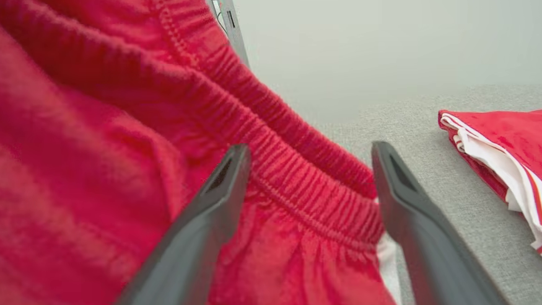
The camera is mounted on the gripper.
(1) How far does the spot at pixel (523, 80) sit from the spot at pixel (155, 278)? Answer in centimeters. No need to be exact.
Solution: 90 centimeters
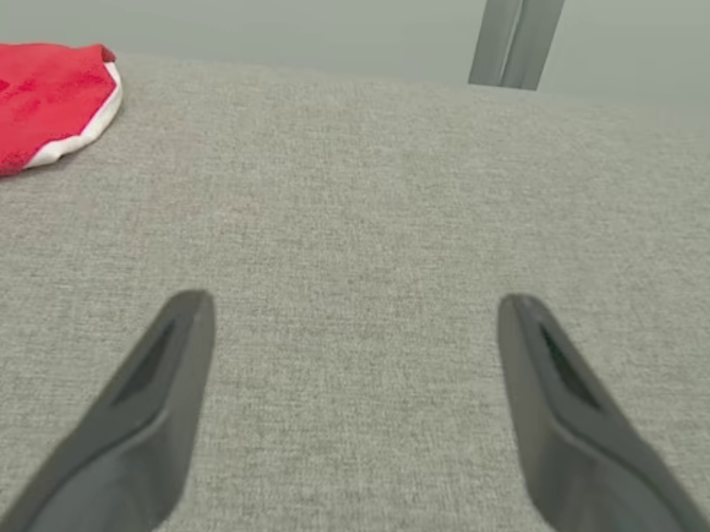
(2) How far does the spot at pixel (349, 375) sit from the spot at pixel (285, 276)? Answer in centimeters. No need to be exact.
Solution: 5 centimeters
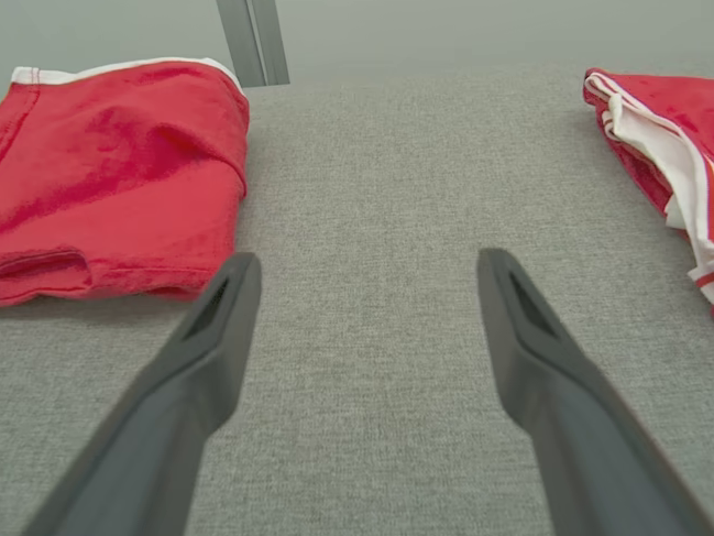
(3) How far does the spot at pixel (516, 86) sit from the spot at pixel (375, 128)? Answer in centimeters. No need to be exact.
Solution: 12 centimeters
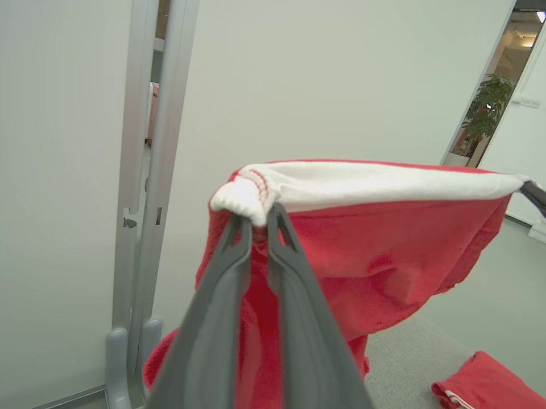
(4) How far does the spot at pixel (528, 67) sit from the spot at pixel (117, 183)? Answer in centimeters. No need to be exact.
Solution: 364 centimeters
